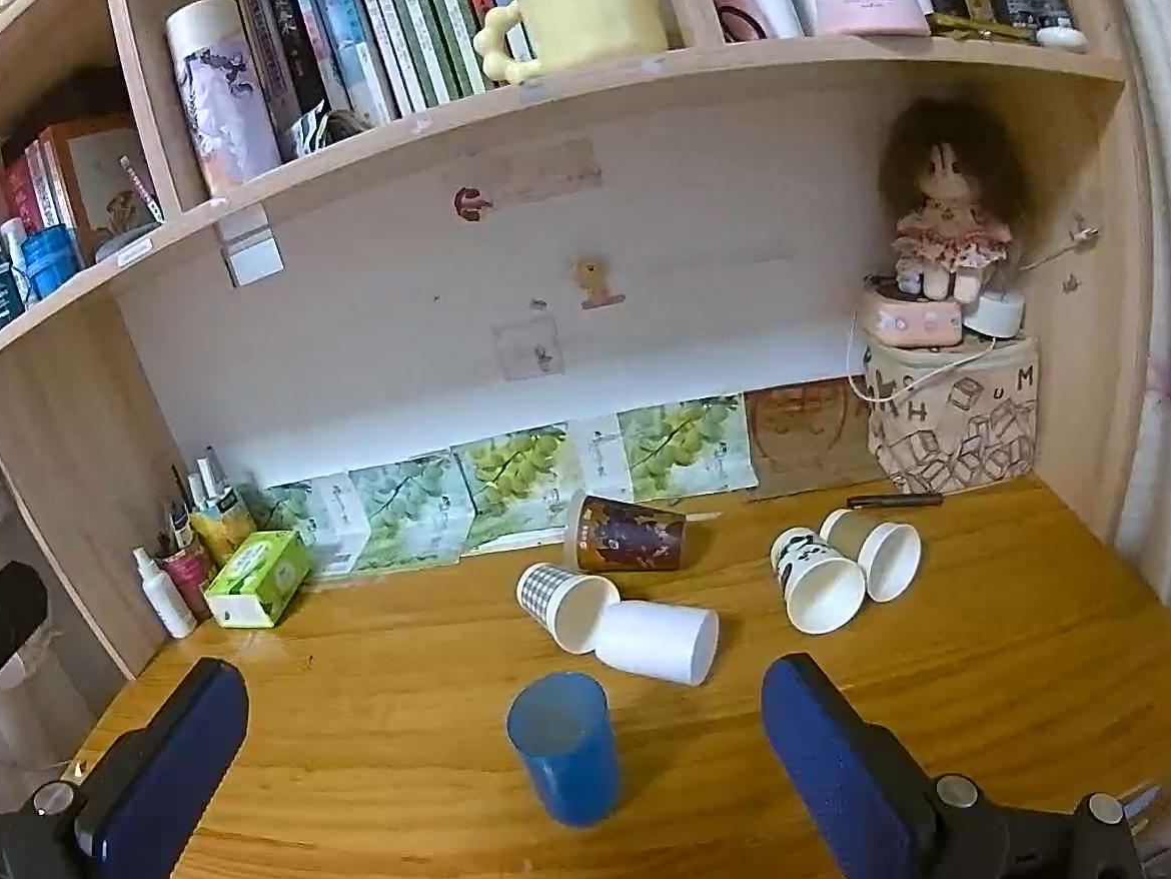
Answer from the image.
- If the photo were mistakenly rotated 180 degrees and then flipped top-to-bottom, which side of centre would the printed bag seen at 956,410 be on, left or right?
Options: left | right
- left
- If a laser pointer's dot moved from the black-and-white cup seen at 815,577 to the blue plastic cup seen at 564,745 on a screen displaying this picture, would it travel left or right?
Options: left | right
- left
